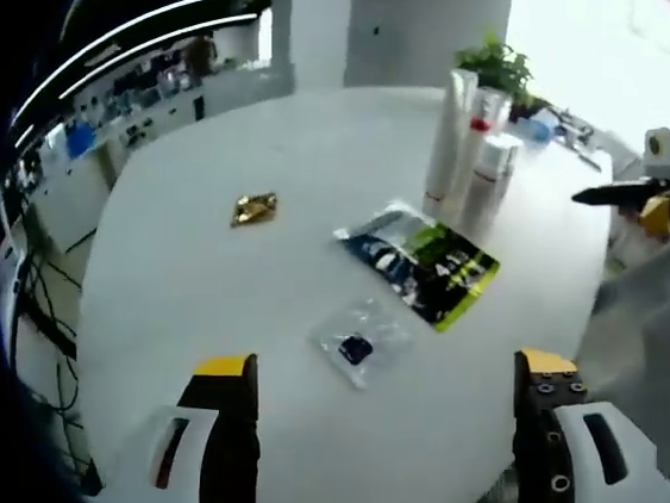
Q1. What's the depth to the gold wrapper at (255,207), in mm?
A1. 334 mm

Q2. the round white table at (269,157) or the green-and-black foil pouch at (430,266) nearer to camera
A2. the green-and-black foil pouch

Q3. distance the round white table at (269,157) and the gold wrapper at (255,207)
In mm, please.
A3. 167 mm

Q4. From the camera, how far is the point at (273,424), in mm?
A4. 150 mm

